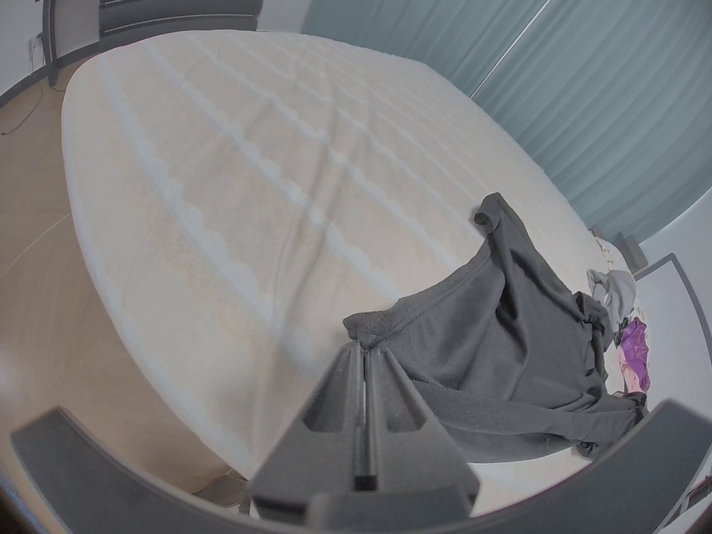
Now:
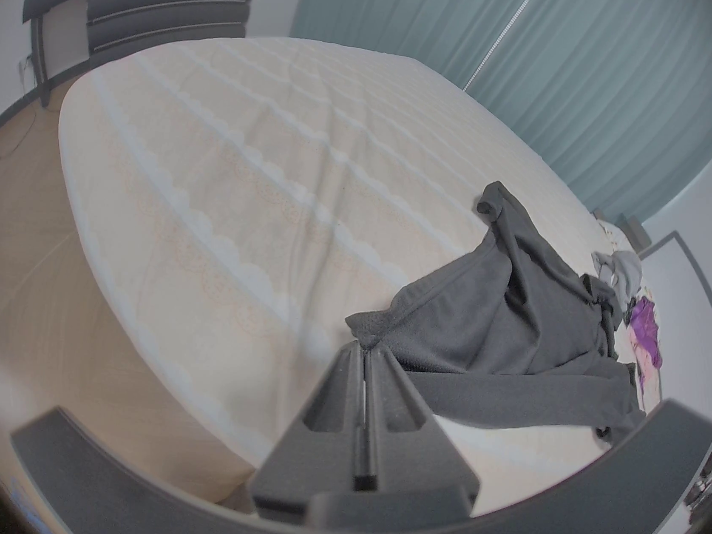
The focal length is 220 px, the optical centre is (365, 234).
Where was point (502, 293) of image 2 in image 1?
[493, 308]
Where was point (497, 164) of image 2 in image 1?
[498, 174]
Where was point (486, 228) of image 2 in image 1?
[482, 240]
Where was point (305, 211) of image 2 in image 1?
[298, 211]
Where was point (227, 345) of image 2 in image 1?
[209, 341]
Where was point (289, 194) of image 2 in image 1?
[283, 193]
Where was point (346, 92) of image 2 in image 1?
[351, 92]
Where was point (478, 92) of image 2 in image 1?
[485, 101]
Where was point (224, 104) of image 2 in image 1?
[226, 97]
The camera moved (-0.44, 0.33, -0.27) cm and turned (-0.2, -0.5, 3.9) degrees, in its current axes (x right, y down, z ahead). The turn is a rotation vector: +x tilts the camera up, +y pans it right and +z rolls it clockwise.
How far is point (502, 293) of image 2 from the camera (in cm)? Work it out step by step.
Match in image 1: (493, 308)
Lens distortion: too large to triangulate
Estimated depth ≈ 18.6 cm
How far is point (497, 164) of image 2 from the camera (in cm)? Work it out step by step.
Match in image 1: (498, 174)
Lens distortion: too large to triangulate
Estimated depth ≈ 44.5 cm
